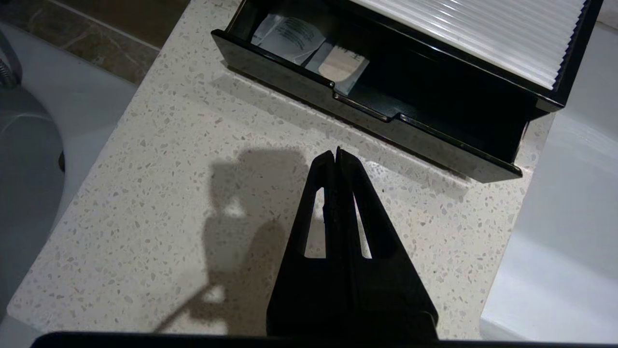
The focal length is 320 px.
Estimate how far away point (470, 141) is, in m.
0.23
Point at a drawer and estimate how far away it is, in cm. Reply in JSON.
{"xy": [436, 103], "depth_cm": 23.6}
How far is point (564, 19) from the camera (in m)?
0.19
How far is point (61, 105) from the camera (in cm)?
49.8
